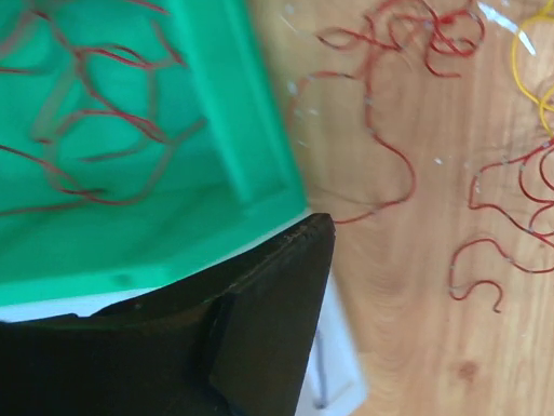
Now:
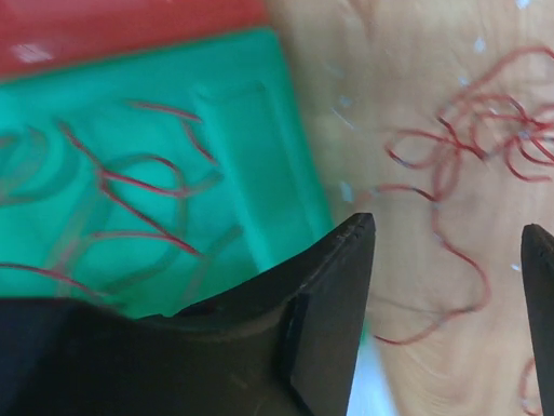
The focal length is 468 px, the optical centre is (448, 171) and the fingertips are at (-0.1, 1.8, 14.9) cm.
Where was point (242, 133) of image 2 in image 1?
[199, 15]
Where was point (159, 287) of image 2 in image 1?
[131, 170]
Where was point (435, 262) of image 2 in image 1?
[370, 156]
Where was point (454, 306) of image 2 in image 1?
[388, 198]
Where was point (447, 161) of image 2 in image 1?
[375, 61]
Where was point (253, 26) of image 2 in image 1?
out of view
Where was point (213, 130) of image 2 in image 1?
[174, 9]
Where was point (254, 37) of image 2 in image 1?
out of view
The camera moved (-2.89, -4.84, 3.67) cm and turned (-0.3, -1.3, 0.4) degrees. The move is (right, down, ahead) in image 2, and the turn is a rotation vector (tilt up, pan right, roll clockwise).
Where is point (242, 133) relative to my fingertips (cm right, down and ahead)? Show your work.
Match in image 1: (199, 15)
Lens distortion: small
With the camera's turn undone = (199, 15) rotated by (0.3, 1.3, -0.4) degrees = (211, 16)
Parallax in y = 16 - 133 = -117 px
Pixels from centre = 16 - 171 = -155 px
Depth = (focal length * move down - pixels from centre * move ahead) / parallax = (468 * (-4.84) - (-155) * 3.67) / (-117) = (-2265.12 - (-568.85)) / (-117) = -1696.27 / (-117) = 14.5 cm
Right of the camera = (x - centre x) * depth / focal length = (242 - 448) * 14.5 / 468 = -6.4 cm
Down from the camera = (y - centre y) * depth / focal length = (133 - 171) * 14.5 / 468 = -1.2 cm
From the fingertips = (right, down, depth) - fingertips = (-6.4, -1.2, 14.5) - (-0.1, 1.8, 14.9) = (-6.3, -3.0, -0.4) cm
Would closing now pinch that exact spot? no
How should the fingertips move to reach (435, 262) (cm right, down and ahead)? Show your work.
Match in image 1: (370, 156)
Lens distortion: small
With the camera's turn undone = (370, 156) rotated by (0.3, 1.3, -0.4) degrees = (381, 154)
Parallax in y = 154 - 262 = -108 px
Pixels from centre = 154 - 171 = -17 px
Depth = (focal length * move down - pixels from centre * move ahead) / parallax = (468 * (-4.84) - (-17) * 3.67) / (-108) = (-2265.12 - (-62.39)) / (-108) = -2202.73 / (-108) = 20.4 cm
Right of the camera = (x - centre x) * depth / focal length = (435 - 448) * 20.4 / 468 = -0.6 cm
Down from the camera = (y - centre y) * depth / focal length = (262 - 171) * 20.4 / 468 = 4.0 cm
From the fingertips = (right, down, depth) - fingertips = (-0.6, 4.0, 20.4) - (-0.1, 1.8, 14.9) = (-0.5, 2.2, 5.5) cm
Would closing now pinch that exact spot? no
